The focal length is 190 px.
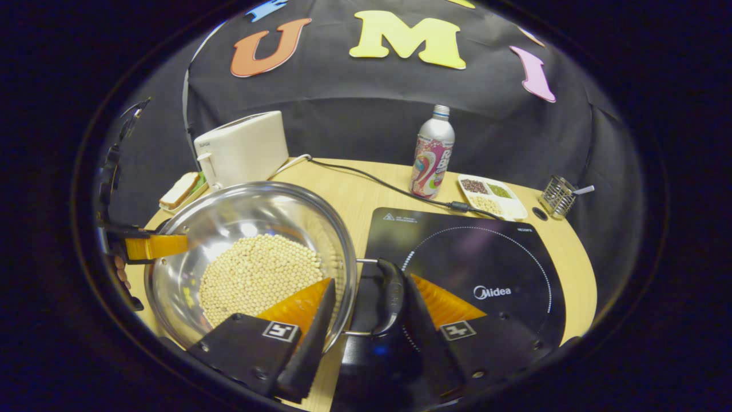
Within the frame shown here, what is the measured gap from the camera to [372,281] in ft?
0.518

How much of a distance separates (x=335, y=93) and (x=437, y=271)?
0.548 metres

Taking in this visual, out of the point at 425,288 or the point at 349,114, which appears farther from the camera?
the point at 349,114

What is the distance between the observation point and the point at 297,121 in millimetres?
483

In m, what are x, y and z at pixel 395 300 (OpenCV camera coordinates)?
(0.020, 0.074, 0.118)

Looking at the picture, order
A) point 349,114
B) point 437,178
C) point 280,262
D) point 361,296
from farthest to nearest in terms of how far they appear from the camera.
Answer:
point 349,114, point 437,178, point 280,262, point 361,296

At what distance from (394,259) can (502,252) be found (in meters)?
0.140

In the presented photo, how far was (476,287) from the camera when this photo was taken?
0.143 meters

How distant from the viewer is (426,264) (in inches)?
6.69

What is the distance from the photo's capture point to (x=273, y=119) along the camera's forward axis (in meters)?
0.340

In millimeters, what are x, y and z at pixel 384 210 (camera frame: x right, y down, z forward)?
(20, 0, 237)

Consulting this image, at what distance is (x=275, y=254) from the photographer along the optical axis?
20.3 cm

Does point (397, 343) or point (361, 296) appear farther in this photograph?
point (361, 296)

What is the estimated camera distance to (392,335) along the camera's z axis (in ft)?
0.366

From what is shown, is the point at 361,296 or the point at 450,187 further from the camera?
the point at 450,187

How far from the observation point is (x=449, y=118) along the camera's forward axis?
453mm

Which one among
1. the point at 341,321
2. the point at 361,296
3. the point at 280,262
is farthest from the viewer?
the point at 280,262

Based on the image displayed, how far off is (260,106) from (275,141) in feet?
0.808

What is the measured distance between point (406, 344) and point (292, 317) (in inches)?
3.58

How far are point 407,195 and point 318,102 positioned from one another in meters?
0.410

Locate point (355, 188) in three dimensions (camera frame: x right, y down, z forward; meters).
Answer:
(-0.026, -0.049, 0.368)

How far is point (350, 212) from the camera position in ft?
1.015

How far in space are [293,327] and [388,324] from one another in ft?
0.225
